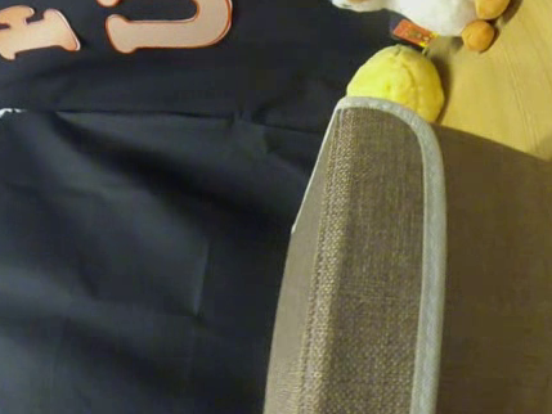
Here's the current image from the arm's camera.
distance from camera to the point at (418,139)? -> ~0.173 m
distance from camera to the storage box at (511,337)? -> ~0.155 m
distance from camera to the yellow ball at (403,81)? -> ~0.496 m
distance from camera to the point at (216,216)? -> ~1.093 m
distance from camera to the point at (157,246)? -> ~1.054 m
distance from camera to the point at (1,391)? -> ~0.866 m
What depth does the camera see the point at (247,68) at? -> ~1.009 m
